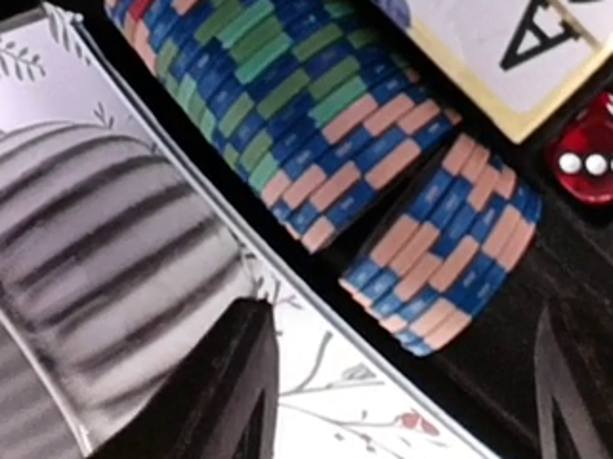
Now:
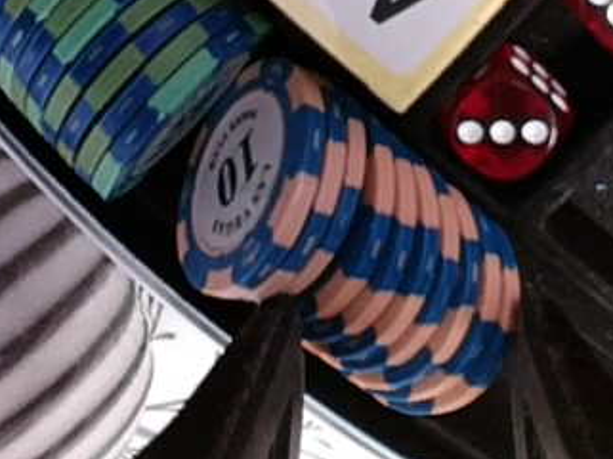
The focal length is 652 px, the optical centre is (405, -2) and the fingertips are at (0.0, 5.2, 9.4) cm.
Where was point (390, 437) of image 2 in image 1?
[473, 423]
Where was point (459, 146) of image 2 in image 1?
[559, 173]
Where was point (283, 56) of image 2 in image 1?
[421, 88]
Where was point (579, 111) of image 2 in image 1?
out of view
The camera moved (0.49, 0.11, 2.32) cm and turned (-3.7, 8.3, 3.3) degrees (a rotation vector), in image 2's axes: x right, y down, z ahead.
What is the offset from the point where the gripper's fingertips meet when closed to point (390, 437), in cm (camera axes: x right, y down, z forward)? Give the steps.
In image 1: (473, 423)
Lens distortion: significant, but it mostly cancels in the depth
With the camera's turn undone = (473, 423) rotated by (3.7, -8.3, -3.3) degrees = (400, 361)
Disparity in y = 361 − 437 = -76 px
Pixels from centre = 361 − (-2) = 363 px
Depth = (focal length × move down − pixels from centre × move ahead) ÷ disparity = (652 × 0.11 − 363 × 2.32) ÷ (-76) = (71.72 − 842.16) ÷ (-76) = -770.44 ÷ (-76) = 10.1 cm
Right of the camera ≈ -0.3 cm
Down from the camera ≈ 8.0 cm
From the fingertips = (right, down, depth) − fingertips = (-0.3, 8.0, 10.1) − (0.0, 5.2, 9.4) = (-0.3, 2.8, 0.7) cm
Between the fingers? no
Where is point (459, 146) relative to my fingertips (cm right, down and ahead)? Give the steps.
In image 1: (559, 173)
Lens distortion: too large to triangulate
Estimated depth ≈ 9.9 cm
Right of the camera = (x − centre x) × depth ÷ focal length = (459 − 405) × 9.9 ÷ 652 = 0.8 cm
Down from the camera = (y − centre y) × depth ÷ focal length = (146 − (-2)) × 9.9 ÷ 652 = 2.2 cm
From the fingertips = (right, down, depth) − fingertips = (0.8, 2.2, 9.9) − (0.0, 5.2, 9.4) = (0.8, -3.0, 0.5) cm
Between the fingers? no
